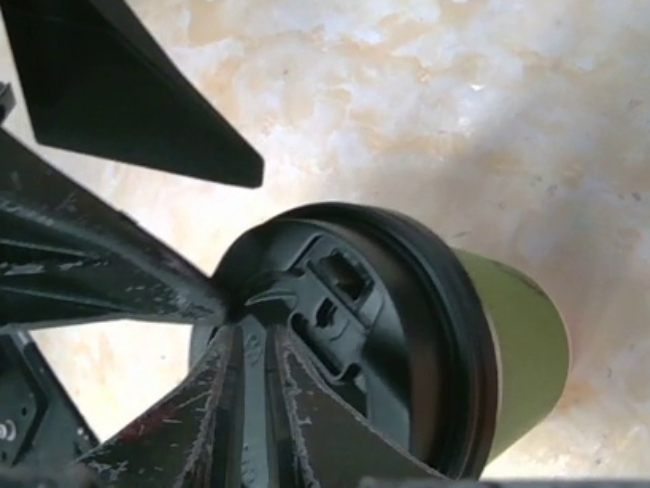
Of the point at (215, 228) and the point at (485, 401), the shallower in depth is the point at (485, 401).
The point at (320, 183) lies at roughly 32.0 cm from the camera.
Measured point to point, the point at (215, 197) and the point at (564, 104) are 18.0 cm apart.
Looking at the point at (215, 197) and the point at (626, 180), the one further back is the point at (215, 197).
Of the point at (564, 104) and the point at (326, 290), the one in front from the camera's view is the point at (326, 290).
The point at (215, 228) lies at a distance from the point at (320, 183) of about 7.0 cm.
